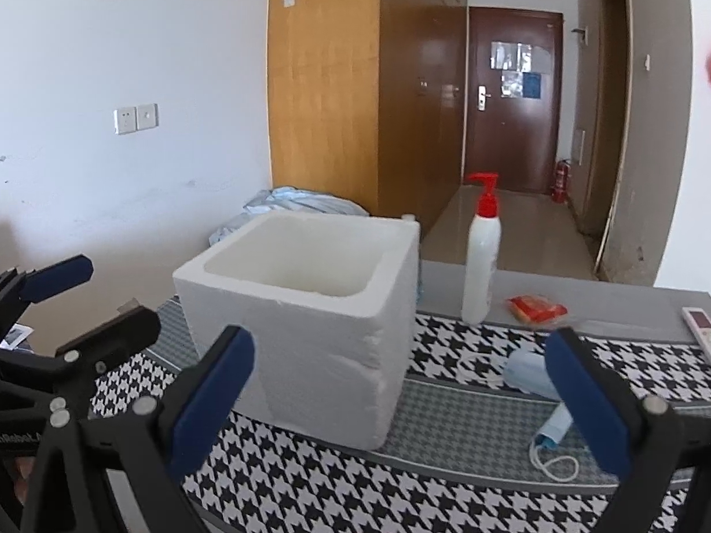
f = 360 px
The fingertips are 0.208 m off the table.
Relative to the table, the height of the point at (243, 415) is 0.000 m.
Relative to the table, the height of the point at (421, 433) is 0.000 m.
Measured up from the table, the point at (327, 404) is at 0.065 m.
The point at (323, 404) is 0.064 m above the table.
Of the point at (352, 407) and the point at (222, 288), the point at (222, 288) is higher.
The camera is 0.290 m above the table.
